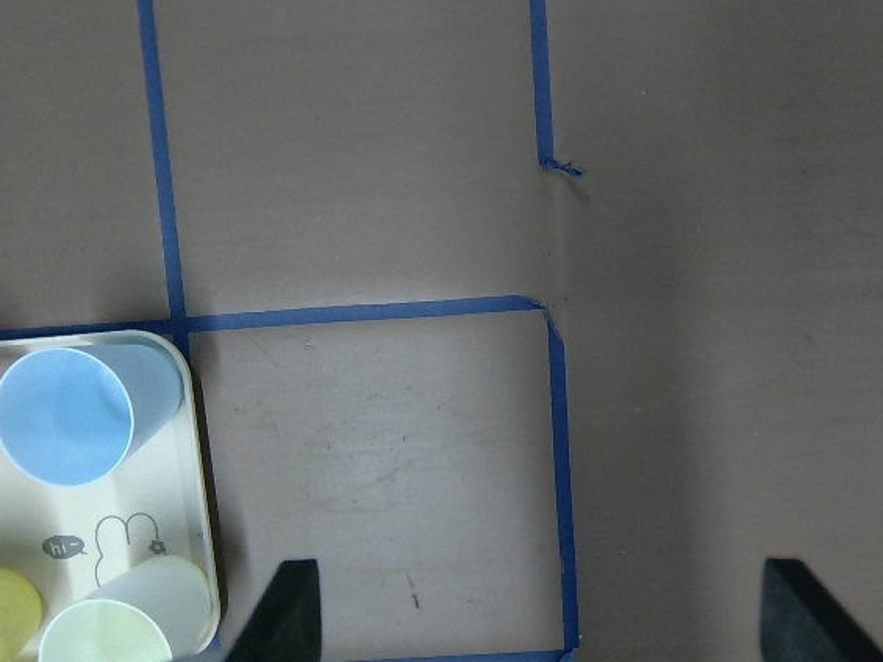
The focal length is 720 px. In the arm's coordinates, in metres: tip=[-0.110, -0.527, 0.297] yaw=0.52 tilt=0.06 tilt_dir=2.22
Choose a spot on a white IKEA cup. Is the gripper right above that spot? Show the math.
White IKEA cup: pixel (117, 645)
Going straight down, the gripper lands at: (519, 376)
Offset right in the picture ≈ -0.258 m
Offset up in the picture ≈ -0.165 m
Picture right, in the arm's axes = (cos(yaw), sin(yaw)) = (cos(0.52), sin(0.52)) = (0.868, 0.497)
Picture up, in the arm's axes = (-sin(yaw), cos(yaw)) = (-0.497, 0.868)
Move = offset right · picture right + offset up · picture up = -0.258 · (0.868, 0.497) + (-0.165) · (-0.497, 0.868) = (-0.142, -0.271) m
Target = tip + move = (-0.110, -0.527) + (-0.142, -0.271) = (-0.252, -0.798) m
Length of the move = √((-0.142)² + (-0.271)²) = 0.306 m
Lined up (within 0.02 m)? 0.306 ≥ 0.02, so no
